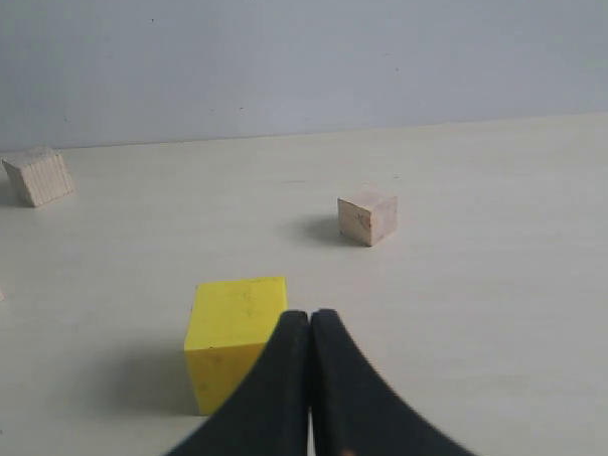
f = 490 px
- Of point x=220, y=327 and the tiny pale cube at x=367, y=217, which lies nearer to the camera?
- Point x=220, y=327
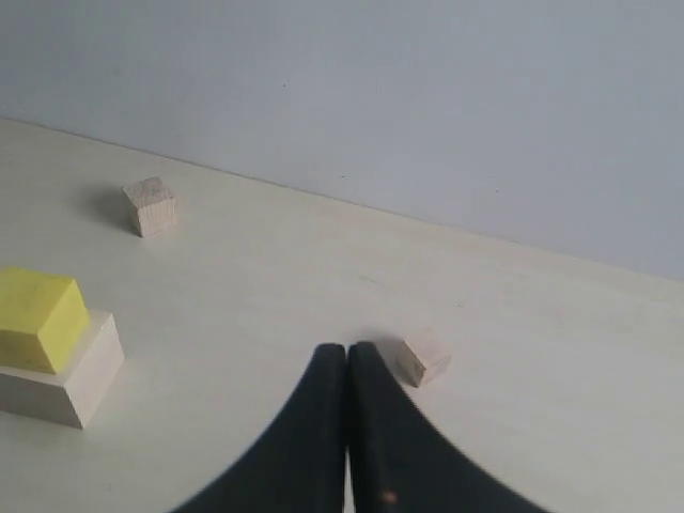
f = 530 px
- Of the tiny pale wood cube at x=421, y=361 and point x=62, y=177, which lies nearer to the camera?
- The tiny pale wood cube at x=421, y=361
